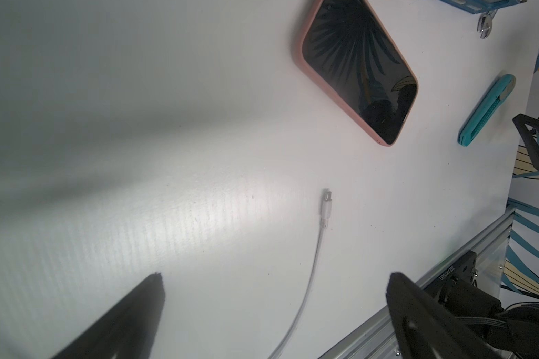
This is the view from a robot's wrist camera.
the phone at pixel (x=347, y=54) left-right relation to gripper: Right.
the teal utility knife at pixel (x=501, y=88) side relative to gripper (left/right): Right.
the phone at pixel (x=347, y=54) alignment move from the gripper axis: 0.059 metres right, 0.069 metres up.
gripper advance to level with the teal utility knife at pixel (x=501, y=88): 0.280 metres.
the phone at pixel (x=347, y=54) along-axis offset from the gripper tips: 0.136 metres.
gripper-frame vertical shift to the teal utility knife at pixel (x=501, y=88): 0.011 metres up.
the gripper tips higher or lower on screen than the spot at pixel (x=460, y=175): Lower.
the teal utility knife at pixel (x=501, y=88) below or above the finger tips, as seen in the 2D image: Above.
